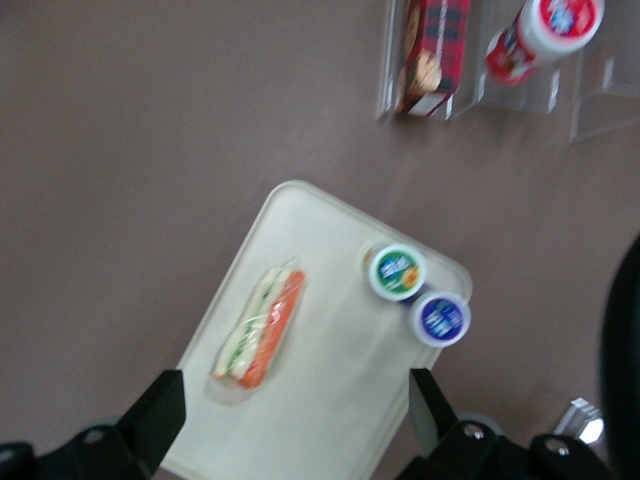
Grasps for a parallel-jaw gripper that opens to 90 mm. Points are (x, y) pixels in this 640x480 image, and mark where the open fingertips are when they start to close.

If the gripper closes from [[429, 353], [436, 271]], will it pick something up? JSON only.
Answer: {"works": true}

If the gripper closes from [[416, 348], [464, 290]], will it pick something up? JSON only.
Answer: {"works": true}

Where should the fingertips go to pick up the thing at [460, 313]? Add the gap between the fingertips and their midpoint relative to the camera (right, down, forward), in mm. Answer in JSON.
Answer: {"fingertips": [[410, 341], [454, 284]], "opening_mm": 78, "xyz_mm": [116, 77, 412]}

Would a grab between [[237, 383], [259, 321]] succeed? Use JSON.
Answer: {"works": false, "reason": "slips"}

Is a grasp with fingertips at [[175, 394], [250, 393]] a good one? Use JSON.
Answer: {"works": false, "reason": "misses"}

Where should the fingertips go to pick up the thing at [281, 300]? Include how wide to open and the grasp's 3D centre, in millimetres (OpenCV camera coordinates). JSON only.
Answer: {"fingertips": [[216, 342], [280, 362]], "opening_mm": 69, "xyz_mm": [-79, 116, 398]}

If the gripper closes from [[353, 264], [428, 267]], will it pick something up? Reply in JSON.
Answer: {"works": true}

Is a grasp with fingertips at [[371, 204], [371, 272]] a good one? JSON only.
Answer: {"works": false, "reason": "finger_hits_object"}

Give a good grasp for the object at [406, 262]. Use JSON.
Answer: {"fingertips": [[373, 299], [410, 238]]}

